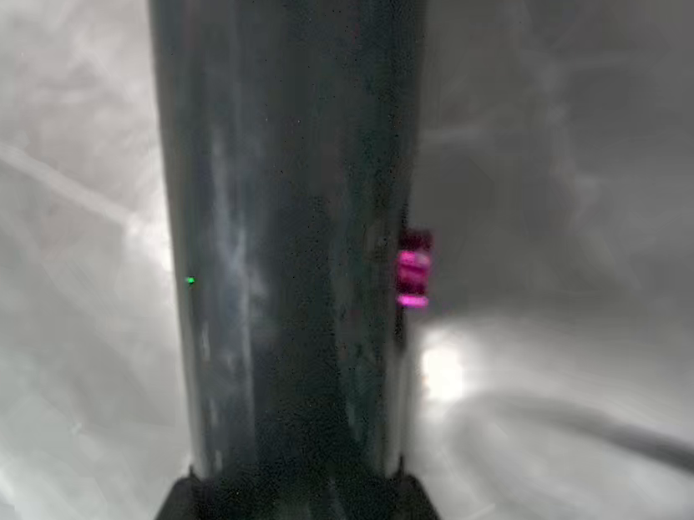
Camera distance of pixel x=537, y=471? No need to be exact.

5 inches.

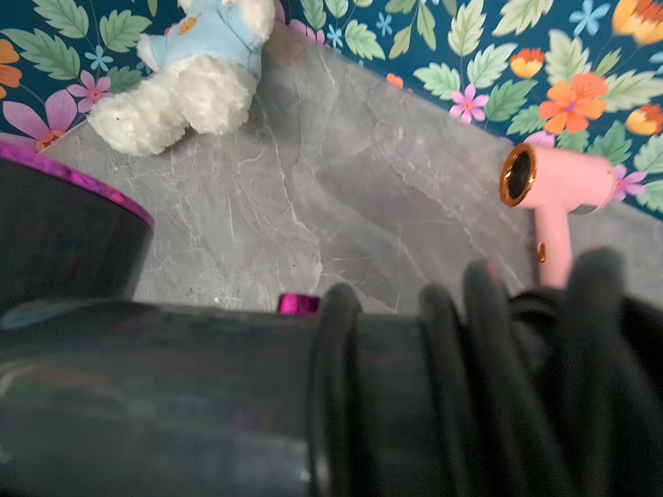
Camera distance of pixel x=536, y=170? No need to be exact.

12 inches.

